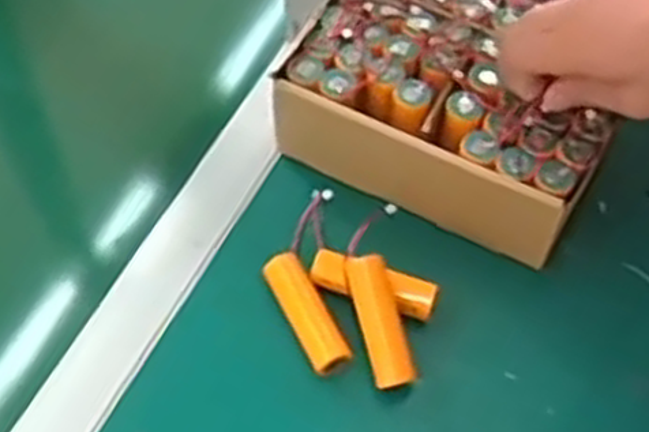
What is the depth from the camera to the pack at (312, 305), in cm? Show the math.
Edge pixels: (275, 255), (337, 366)
Real size across the view ≈ 7.2 cm
Size in the image = √((337 − 275)² + (366 − 255)²) = 127 px
Focal length ≈ 1000 px
Distance from the camera = focal length × real size ÷ size in the image = 1000 × 7.2 ÷ 127 = 56.7 cm
